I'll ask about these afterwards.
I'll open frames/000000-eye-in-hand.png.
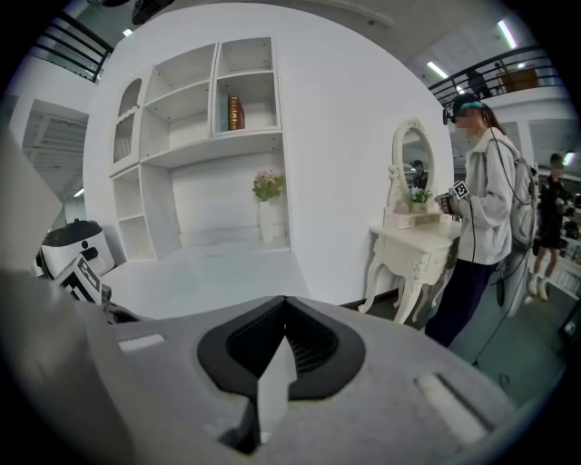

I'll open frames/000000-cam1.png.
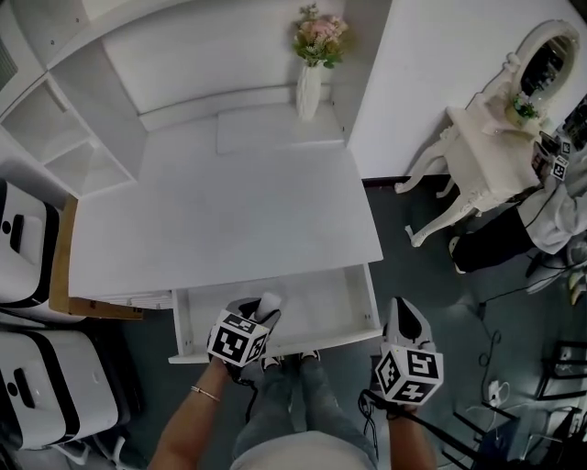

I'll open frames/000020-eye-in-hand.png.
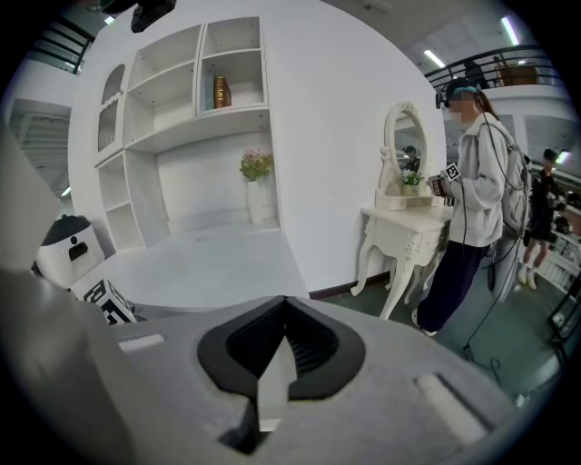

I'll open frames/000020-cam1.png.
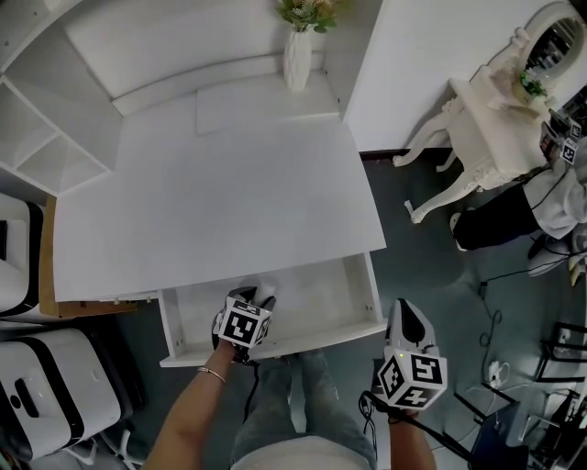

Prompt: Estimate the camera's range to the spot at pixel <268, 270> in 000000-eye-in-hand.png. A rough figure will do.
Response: 0.47 meters

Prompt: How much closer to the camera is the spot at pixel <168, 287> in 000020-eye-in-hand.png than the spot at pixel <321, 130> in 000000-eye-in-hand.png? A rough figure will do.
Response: 0.43 meters

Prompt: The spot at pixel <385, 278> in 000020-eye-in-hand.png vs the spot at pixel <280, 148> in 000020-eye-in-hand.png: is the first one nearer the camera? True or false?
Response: false

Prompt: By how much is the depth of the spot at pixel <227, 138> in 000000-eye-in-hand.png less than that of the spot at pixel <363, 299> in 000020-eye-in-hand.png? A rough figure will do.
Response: 0.62 meters

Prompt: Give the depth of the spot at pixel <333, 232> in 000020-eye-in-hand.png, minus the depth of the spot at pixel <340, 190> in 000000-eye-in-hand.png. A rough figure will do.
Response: 0.12 meters

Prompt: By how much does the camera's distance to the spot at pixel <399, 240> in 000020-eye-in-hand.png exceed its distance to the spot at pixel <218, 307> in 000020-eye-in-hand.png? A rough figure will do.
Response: 0.39 meters

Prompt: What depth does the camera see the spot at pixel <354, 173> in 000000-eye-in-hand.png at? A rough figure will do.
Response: 0.79 meters

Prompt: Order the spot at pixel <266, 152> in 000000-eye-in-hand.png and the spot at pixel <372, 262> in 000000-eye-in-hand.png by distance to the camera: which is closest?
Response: the spot at pixel <266, 152> in 000000-eye-in-hand.png

